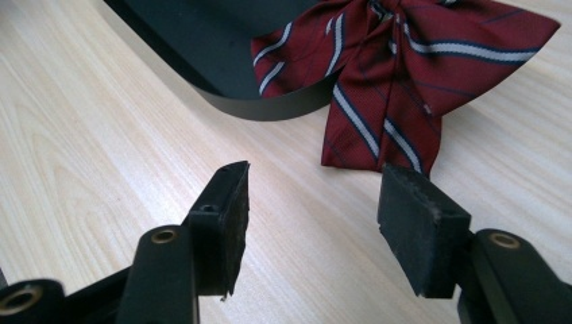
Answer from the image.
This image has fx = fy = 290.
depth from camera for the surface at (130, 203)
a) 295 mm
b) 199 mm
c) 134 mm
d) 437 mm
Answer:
b) 199 mm
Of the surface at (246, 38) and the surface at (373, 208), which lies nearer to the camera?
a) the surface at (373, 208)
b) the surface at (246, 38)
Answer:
a) the surface at (373, 208)
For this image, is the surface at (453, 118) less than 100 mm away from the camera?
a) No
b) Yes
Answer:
a) No
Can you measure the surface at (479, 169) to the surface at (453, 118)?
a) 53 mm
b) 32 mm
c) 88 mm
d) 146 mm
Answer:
b) 32 mm
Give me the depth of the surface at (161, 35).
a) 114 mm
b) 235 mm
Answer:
b) 235 mm
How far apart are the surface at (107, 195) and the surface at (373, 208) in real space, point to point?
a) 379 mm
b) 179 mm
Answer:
b) 179 mm
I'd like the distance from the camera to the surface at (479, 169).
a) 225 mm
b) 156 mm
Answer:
b) 156 mm
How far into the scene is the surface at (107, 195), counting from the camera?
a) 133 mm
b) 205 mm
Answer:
b) 205 mm
